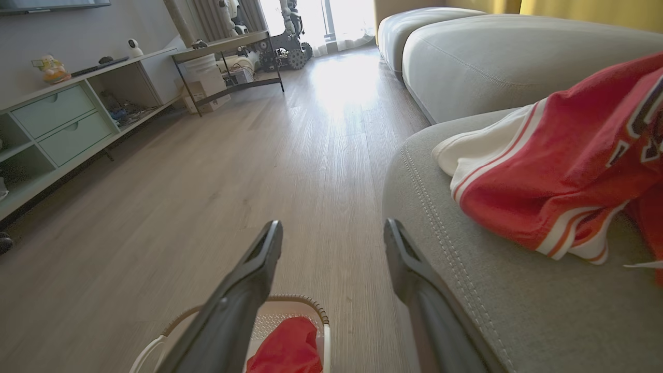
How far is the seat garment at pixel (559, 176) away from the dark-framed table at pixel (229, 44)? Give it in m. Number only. 2.16
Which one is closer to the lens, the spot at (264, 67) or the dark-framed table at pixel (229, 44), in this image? dark-framed table at pixel (229, 44)
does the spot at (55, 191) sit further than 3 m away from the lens no
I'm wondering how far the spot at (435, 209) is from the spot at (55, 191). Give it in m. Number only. 2.11
